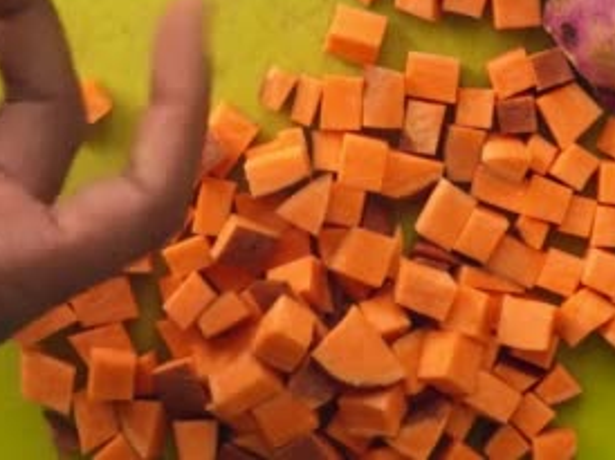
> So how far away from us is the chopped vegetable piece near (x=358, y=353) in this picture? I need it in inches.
26.3 in
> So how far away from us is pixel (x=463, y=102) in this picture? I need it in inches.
27.0 in
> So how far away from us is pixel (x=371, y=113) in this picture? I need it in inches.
26.9 in
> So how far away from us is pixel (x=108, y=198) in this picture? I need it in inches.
19.7 in
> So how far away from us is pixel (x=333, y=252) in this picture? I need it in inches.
26.9 in
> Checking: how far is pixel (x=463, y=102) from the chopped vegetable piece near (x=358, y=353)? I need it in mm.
89 mm
